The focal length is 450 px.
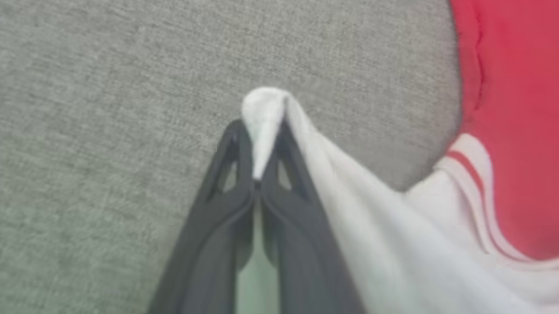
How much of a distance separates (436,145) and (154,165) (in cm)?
8.5

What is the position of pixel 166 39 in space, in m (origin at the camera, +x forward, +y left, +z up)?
(0.130, 0.034, 0.035)

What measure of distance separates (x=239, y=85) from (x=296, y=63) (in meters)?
0.021

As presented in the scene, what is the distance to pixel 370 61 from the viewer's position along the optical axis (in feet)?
0.486

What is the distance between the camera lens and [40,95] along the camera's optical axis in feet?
0.372

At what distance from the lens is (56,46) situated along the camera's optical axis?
0.120 m

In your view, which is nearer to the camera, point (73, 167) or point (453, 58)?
point (73, 167)

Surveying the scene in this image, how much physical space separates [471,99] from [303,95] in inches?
2.38

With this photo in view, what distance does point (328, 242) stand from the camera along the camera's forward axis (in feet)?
0.241

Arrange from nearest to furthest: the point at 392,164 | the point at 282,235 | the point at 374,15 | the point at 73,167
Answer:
1. the point at 282,235
2. the point at 73,167
3. the point at 392,164
4. the point at 374,15

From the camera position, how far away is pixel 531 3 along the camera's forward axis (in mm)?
181

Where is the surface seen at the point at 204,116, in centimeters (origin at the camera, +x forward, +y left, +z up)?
(12.3, 2.1, 1.1)

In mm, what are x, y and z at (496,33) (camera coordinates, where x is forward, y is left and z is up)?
(166, -82, 47)

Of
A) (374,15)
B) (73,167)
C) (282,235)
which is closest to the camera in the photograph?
(282,235)

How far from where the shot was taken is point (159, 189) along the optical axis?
11.3 centimetres

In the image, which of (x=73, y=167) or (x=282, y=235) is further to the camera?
(x=73, y=167)

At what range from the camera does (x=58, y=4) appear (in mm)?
125

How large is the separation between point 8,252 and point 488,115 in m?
0.141

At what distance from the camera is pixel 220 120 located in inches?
4.89

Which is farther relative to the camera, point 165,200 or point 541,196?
point 541,196

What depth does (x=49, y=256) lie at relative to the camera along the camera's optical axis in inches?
4.02

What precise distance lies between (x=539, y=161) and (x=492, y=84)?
0.030 meters
